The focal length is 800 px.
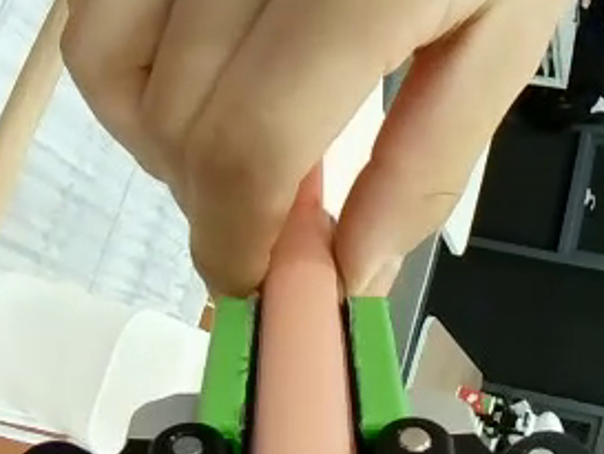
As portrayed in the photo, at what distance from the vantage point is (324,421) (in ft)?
0.360

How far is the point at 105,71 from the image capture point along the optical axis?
0.523ft

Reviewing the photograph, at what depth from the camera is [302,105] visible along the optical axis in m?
0.139

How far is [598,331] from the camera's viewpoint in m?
4.515

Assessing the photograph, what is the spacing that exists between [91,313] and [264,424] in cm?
28.5

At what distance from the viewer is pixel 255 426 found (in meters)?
0.110

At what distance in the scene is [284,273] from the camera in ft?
0.486

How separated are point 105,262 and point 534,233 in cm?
448.1

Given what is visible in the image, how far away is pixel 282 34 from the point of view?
13.9cm

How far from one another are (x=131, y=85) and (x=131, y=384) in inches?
9.51

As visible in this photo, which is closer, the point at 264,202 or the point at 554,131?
the point at 264,202

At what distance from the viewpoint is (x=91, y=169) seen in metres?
0.538

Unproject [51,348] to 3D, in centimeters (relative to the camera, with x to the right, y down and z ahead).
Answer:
(-12.0, 6.1, 37.4)

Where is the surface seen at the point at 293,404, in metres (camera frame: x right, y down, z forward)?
(-0.001, 0.025, 0.112)

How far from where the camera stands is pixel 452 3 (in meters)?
0.141

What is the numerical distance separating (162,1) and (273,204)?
0.048 meters

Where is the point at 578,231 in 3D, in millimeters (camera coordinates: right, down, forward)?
(1675, 52, 4686)

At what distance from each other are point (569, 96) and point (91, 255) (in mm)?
4529

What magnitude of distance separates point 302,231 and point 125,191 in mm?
438
